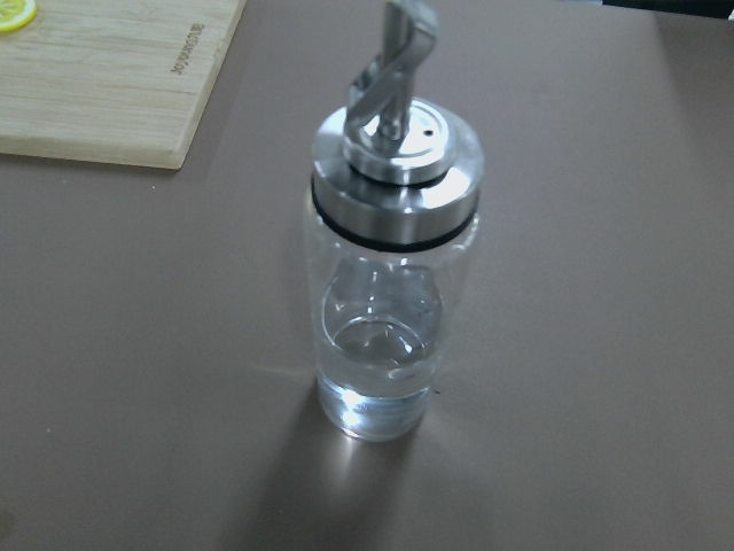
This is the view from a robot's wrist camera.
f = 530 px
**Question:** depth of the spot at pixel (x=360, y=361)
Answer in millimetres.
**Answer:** Close to 206 mm.

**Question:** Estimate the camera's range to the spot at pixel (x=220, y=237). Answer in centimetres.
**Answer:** I'd estimate 33.7 cm.

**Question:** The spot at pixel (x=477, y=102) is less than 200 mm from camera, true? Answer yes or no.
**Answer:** no

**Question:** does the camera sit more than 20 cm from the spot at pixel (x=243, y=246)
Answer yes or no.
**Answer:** yes

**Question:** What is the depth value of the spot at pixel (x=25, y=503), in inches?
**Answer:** 9.5 in from the camera.

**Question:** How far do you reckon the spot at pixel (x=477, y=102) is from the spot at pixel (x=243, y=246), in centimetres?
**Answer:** Approximately 22.9 cm.

